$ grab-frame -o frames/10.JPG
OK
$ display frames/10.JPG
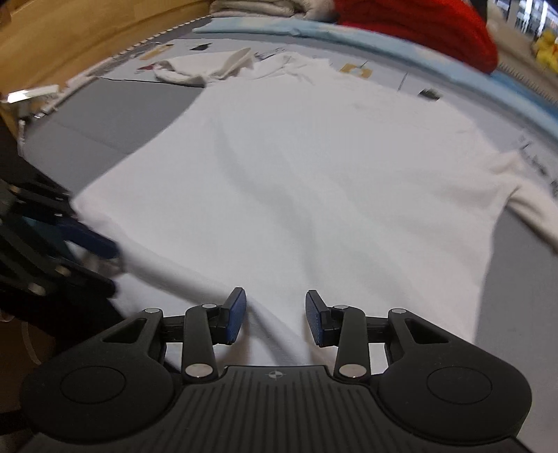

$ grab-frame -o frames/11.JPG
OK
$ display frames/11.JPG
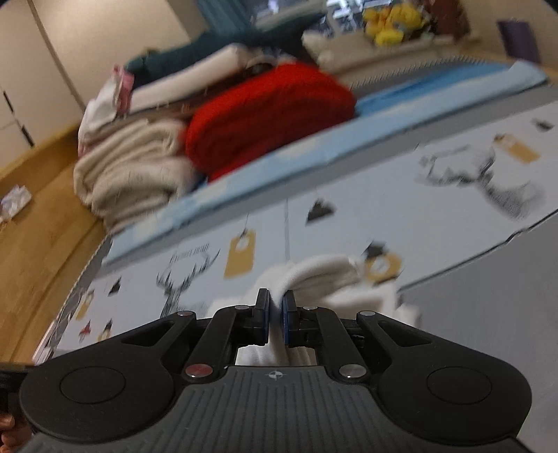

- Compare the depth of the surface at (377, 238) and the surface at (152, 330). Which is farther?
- The surface at (377, 238)
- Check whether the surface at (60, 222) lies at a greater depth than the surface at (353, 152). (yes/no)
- Yes
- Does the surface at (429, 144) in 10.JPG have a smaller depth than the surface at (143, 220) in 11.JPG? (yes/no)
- Yes
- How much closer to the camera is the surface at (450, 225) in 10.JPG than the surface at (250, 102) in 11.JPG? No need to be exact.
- 46 cm
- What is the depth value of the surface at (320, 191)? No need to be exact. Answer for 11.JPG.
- Roughly 55 cm
